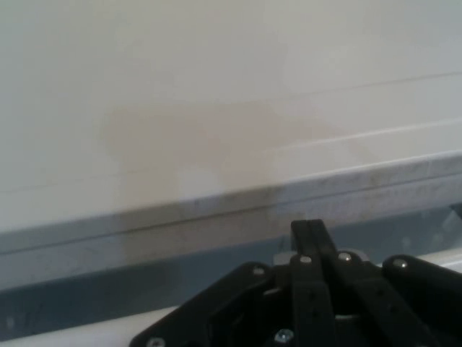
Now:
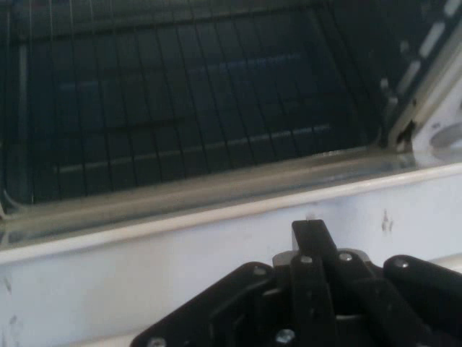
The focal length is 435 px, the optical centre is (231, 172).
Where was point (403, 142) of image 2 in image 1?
hidden
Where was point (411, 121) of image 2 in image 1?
hidden
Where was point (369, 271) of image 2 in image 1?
on the gripper
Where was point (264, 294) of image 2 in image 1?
moved
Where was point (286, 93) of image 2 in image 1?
hidden
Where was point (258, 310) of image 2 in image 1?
moved
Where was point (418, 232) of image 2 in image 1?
out of view
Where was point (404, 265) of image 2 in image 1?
on the gripper
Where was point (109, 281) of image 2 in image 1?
out of view
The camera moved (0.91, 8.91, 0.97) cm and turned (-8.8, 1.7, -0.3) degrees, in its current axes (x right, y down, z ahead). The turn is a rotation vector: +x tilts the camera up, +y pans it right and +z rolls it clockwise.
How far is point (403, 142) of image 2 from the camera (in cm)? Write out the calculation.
Match in image 1: hidden, so can't triangulate
Estimated depth ≈ 43.3 cm
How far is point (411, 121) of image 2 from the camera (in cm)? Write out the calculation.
Match in image 1: hidden, so can't triangulate
Estimated depth ≈ 40.4 cm
